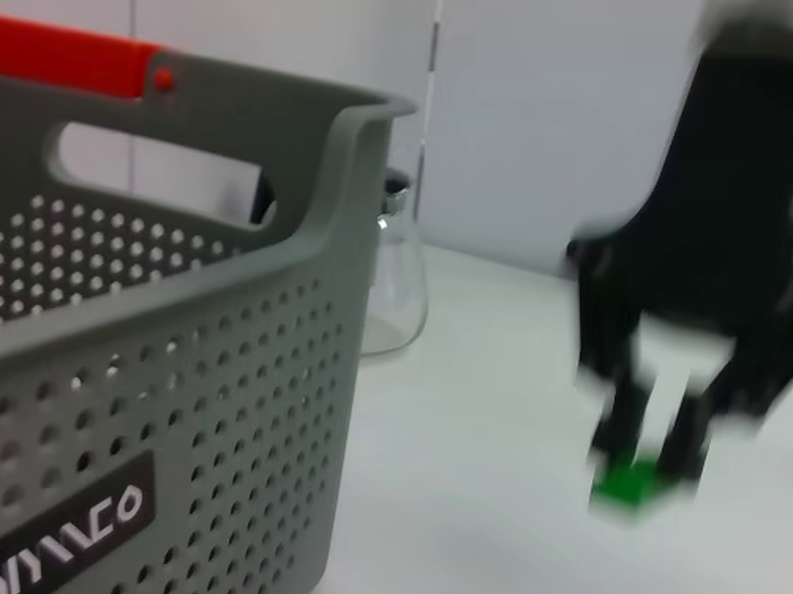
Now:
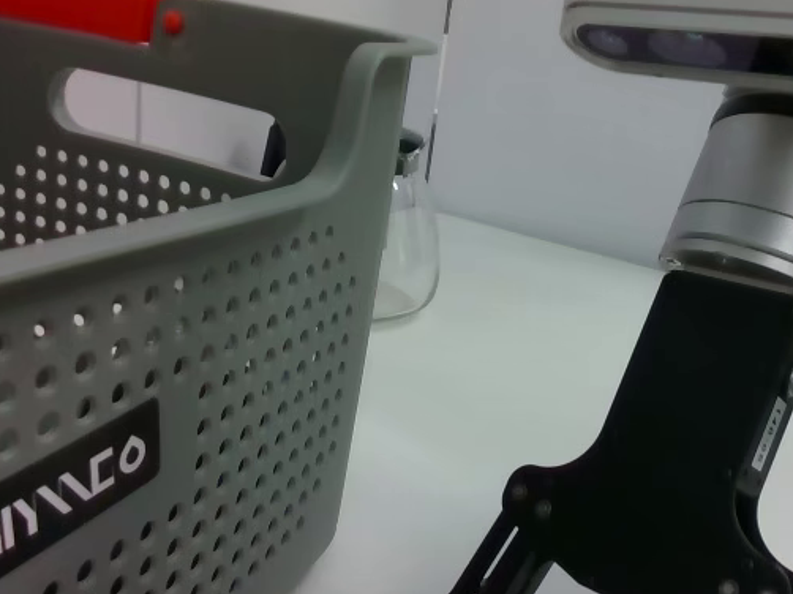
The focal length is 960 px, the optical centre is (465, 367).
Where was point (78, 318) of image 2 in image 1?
[75, 381]
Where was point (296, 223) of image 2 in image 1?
[283, 279]
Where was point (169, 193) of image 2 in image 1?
[163, 240]
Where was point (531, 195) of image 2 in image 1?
[518, 225]
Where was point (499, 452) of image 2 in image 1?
[486, 484]
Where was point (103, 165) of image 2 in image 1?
[98, 213]
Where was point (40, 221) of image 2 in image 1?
[37, 268]
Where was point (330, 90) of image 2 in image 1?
[316, 144]
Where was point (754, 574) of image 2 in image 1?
moved
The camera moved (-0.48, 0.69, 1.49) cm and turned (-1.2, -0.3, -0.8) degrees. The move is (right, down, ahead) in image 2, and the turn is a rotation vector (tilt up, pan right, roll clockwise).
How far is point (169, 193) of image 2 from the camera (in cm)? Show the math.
Same point in image 1: (163, 240)
Lens distortion: small
Corrected for the turn = (163, 240) rotated by (1.2, 0.3, 0.8) degrees = (170, 216)
Parallax in y = 216 - 193 = 23 px
Pixels from centre = 216 - 367 = -151 px
Depth = (focal length * move down - pixels from centre * move ahead) / parallax = (960 * 0.69 - (-151) * 1.49) / 23 = (662.4 - (-224.99)) / 23 = 887.39 / 23 = 38.6 cm
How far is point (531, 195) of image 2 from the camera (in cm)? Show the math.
Same point in image 1: (518, 225)
Lens distortion: small
Corrected for the turn = (518, 225) rotated by (1.2, 0.3, 0.8) degrees = (525, 205)
Parallax in y = 205 - 195 = 10 px
Pixels from centre = 205 - 367 = -162 px
Depth = (focal length * move down - pixels from centre * move ahead) / parallax = (960 * 0.69 - (-162) * 1.49) / 10 = (662.4 - (-241.38)) / 10 = 903.78 / 10 = 90.4 cm
